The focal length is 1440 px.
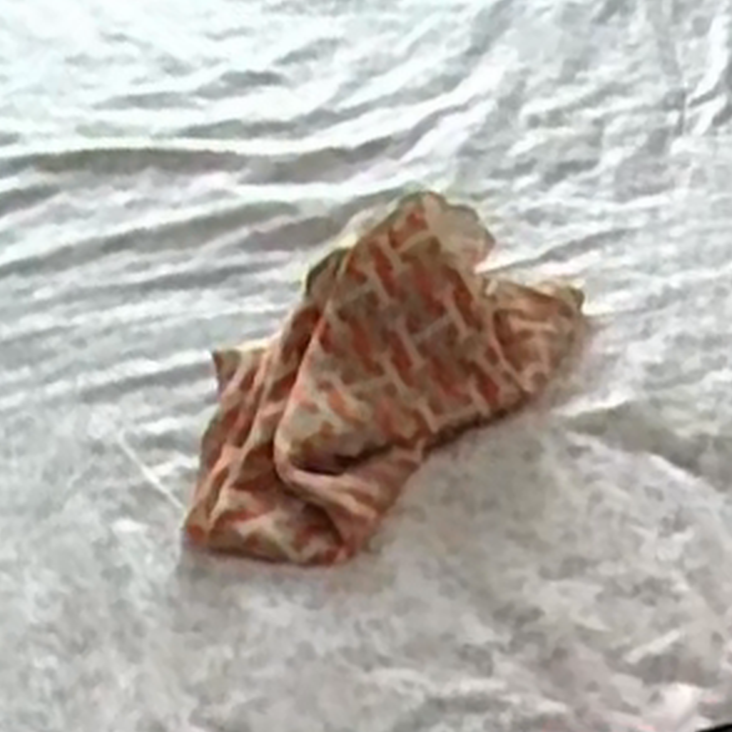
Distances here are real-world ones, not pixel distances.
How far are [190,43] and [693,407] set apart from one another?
59.1 centimetres

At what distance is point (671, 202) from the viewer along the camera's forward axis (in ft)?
3.08

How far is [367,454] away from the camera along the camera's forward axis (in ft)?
2.44

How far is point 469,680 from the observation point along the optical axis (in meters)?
0.63

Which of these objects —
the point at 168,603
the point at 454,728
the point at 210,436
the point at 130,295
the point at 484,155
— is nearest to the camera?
the point at 454,728

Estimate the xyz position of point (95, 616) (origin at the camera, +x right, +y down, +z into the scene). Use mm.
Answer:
(-128, 118, 682)

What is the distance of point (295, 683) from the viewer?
0.64 meters

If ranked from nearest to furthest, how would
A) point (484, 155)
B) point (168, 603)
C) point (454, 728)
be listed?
point (454, 728)
point (168, 603)
point (484, 155)

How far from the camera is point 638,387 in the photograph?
778 mm

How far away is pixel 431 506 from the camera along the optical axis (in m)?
0.72

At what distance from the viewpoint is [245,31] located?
1.19m

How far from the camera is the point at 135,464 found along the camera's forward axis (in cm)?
76.8

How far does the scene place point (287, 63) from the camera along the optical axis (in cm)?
113.0

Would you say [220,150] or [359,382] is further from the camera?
[220,150]

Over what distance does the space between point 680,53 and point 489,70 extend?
0.15 meters

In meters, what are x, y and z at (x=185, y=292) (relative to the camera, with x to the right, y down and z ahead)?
(-0.110, -0.045, 0.883)

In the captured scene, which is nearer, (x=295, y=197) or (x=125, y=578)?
(x=125, y=578)

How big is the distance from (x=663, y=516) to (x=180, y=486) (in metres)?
0.25

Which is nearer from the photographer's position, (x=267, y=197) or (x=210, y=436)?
(x=210, y=436)

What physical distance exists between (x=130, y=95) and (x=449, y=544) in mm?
542

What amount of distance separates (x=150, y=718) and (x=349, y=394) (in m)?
0.20

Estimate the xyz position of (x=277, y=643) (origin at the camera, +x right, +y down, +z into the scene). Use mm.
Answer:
(-40, 127, 660)

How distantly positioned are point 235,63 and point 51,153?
0.19 m
